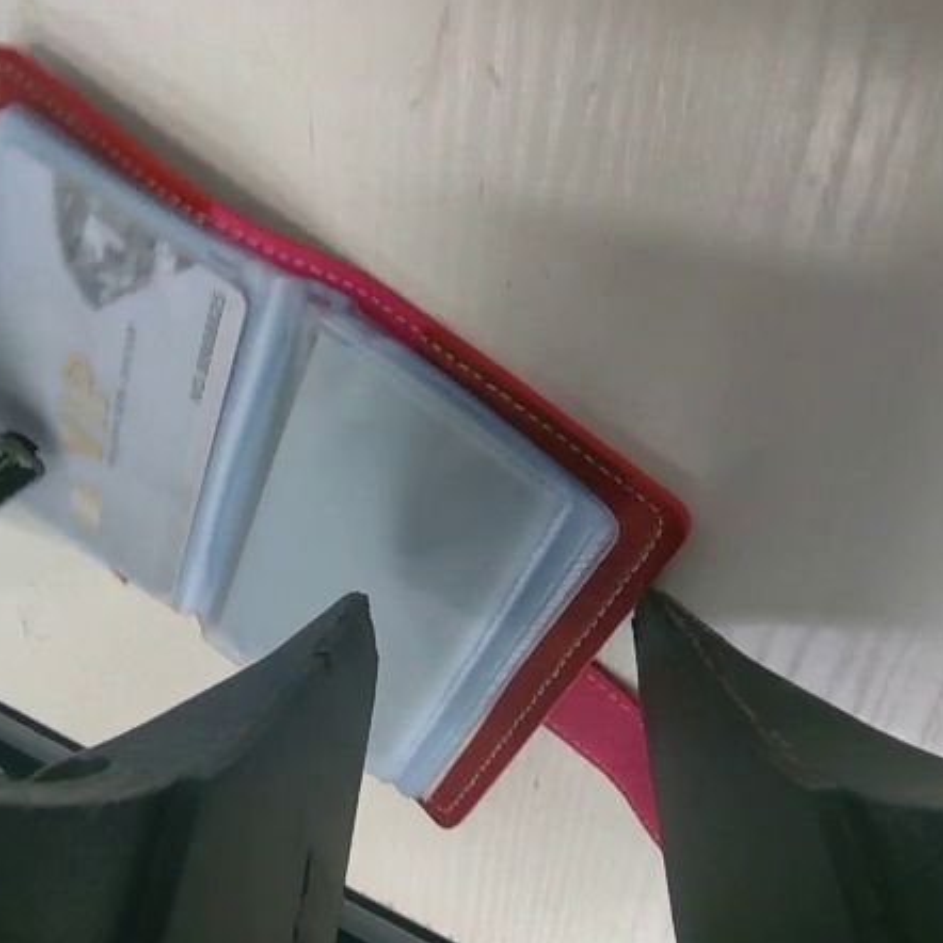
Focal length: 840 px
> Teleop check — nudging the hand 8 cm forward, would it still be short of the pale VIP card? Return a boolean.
false
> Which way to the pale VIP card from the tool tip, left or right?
left
